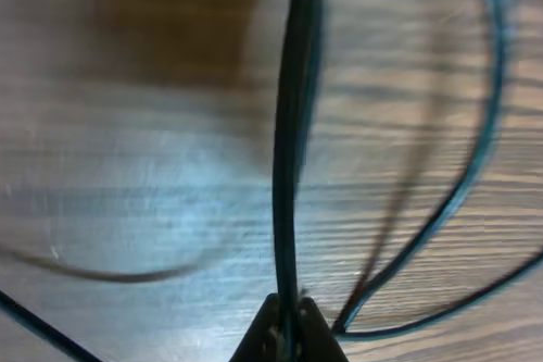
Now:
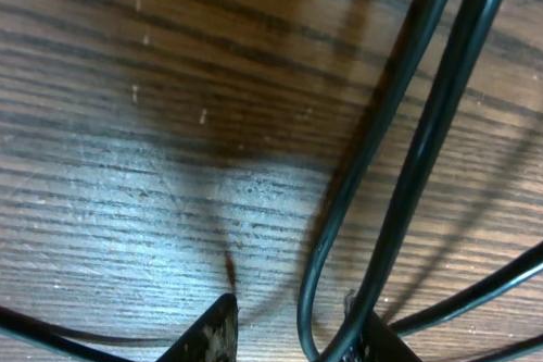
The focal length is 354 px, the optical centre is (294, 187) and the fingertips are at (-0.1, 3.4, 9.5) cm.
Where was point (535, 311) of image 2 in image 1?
[483, 264]
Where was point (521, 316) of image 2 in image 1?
[473, 270]
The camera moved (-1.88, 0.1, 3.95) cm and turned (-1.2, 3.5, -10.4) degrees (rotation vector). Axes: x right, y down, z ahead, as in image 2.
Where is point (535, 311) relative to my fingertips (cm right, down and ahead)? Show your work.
Match in image 1: (483, 264)
Lens distortion: small
Without the rotation = (483, 264) rotated by (1.2, -3.5, 10.4) degrees = (440, 284)
Disparity in x = 440 − 535 = -95 px
Pixels from centre = 440 − 294 = 146 px
Depth = (focal length × move right − pixels from centre × move ahead) / disparity = (354 × (-1.88) − 146 × 3.95) / (-95) = (-665.52 − 576.7) / (-95) = -1242.22 / (-95) = 13.1 cm
Right of the camera ≈ 9.1 cm
Down from the camera ≈ 4.6 cm
Offset = (right, down, depth) − fingertips = (9.1, 4.6, 13.1) − (-0.1, 3.4, 9.5) = (9.2, 1.2, 3.6) cm
Between the fingers? no
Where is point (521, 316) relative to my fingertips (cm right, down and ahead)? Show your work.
Match in image 1: (473, 270)
Lens distortion: small
Without the rotation = (473, 270) rotated by (1.2, -3.5, 10.4) degrees = (429, 288)
Disparity in x = 429 − 521 = -92 px
Pixels from centre = 429 − 294 = 135 px
Depth = (focal length × move right − pixels from centre × move ahead) / disparity = (354 × (-1.88) − 135 × 3.95) / (-92) = (-665.52 − 533.25) / (-92) = -1198.77 / (-92) = 13.0 cm
Right of the camera ≈ 8.5 cm
Down from the camera ≈ 4.8 cm
Offset = (right, down, depth) − fingertips = (8.5, 4.8, 13.0) − (-0.1, 3.4, 9.5) = (8.6, 1.4, 3.5) cm
Between the fingers? no
